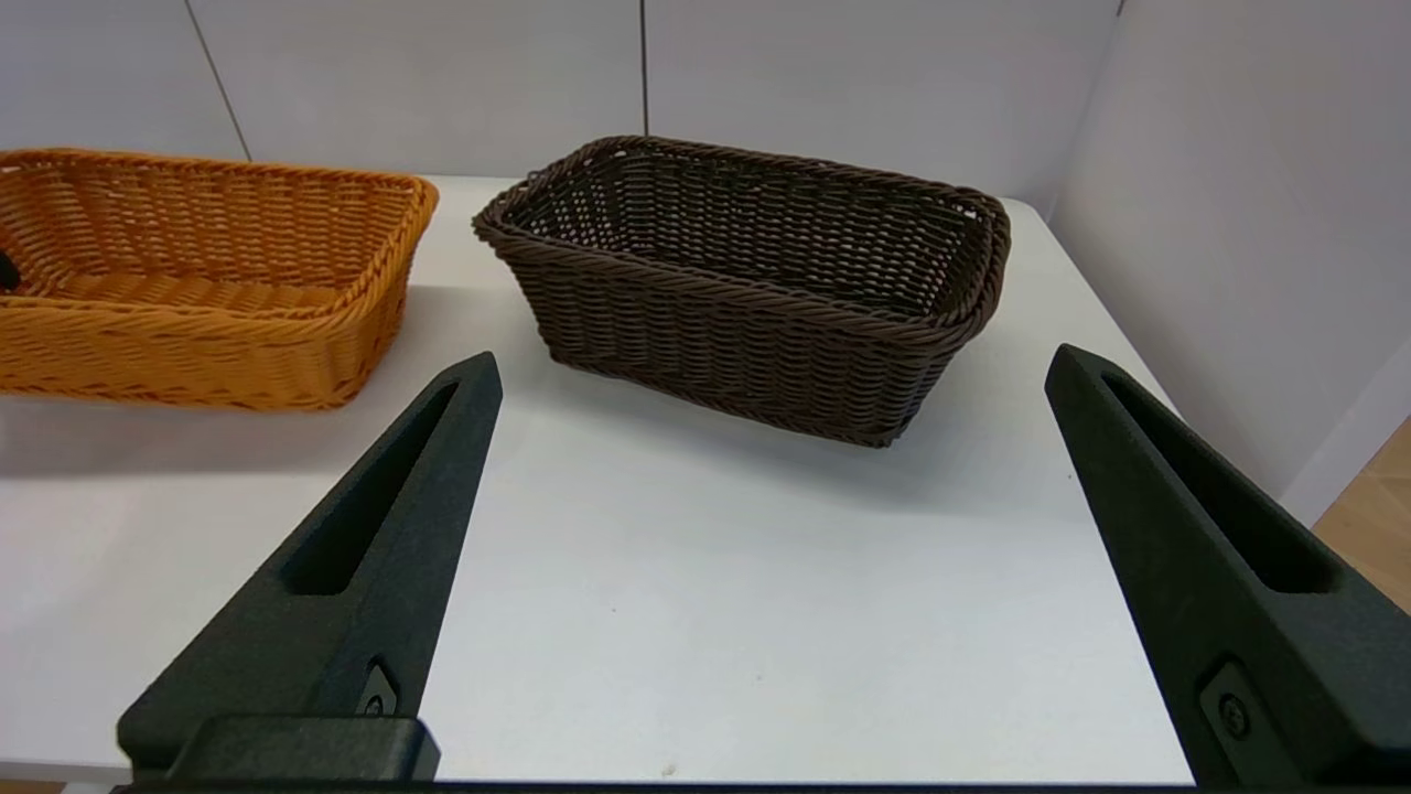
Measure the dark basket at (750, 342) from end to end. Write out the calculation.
True size ≈ 26.8 cm
Opposite edges: (474, 226), (981, 330)
Apparent size = √((981 − 474)² + (330 − 226)²) = 518 px
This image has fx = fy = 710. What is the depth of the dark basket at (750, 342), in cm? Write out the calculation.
Depth = focal length × true size ÷ apparent size = 710 × 26.8 ÷ 518 = 36.7 cm
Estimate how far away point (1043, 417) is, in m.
0.411
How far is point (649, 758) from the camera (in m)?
0.256
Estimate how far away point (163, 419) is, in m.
0.402
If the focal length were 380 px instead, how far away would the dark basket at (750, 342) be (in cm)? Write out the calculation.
Depth = focal length × true size ÷ apparent size = 380 × 26.8 ÷ 518 = 19.7 cm
